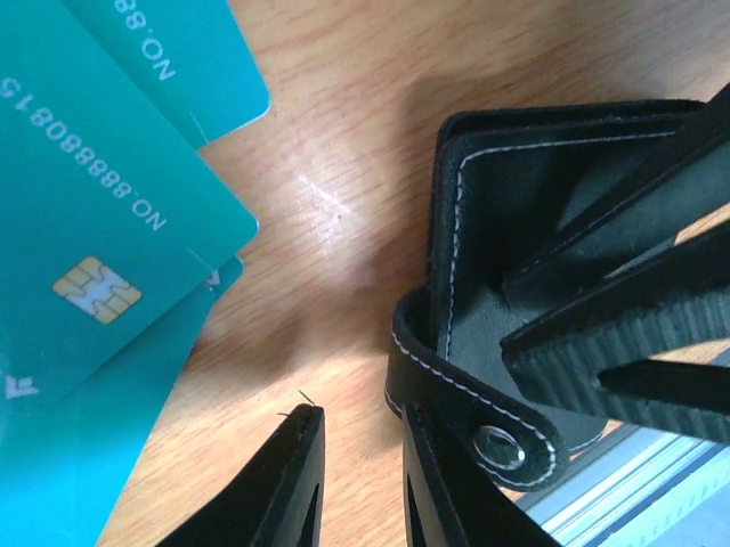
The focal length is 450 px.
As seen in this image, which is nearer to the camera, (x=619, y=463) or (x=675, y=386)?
(x=675, y=386)

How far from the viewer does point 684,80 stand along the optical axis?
0.115m

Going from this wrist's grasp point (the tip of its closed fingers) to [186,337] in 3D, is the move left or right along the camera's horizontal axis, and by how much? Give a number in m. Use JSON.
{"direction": "left", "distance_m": 0.035}

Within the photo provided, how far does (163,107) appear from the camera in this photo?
0.068 m

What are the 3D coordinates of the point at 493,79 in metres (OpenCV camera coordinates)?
(0.027, -0.039, 0.091)

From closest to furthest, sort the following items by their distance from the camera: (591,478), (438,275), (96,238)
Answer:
(96,238), (438,275), (591,478)

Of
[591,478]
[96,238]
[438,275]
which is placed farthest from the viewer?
[591,478]

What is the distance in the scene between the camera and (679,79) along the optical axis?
0.113m

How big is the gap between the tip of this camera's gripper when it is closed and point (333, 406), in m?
0.024

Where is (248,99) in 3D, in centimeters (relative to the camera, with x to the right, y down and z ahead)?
(-1.9, -2.8, 7.3)

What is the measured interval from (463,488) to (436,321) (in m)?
0.041

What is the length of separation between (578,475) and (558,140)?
204 millimetres

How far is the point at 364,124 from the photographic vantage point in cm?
8.4

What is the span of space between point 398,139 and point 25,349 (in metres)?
0.075

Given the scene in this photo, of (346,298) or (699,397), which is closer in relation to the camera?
(699,397)

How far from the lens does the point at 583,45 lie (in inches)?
3.79

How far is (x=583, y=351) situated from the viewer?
71 millimetres

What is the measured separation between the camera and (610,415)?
3.12 inches

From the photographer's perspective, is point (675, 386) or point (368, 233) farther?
point (368, 233)

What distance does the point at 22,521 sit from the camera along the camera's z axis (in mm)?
91

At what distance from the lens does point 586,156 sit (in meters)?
0.091

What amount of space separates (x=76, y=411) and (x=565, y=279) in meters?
0.099

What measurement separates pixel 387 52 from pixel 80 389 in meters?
0.083

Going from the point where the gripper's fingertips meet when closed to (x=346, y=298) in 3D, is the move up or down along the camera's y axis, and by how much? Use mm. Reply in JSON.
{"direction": "up", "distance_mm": 27}

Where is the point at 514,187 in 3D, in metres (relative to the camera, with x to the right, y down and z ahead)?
(0.030, -0.016, 0.087)

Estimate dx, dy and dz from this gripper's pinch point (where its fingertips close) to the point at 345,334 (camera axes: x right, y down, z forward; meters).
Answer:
(-0.005, -0.018, 0.012)
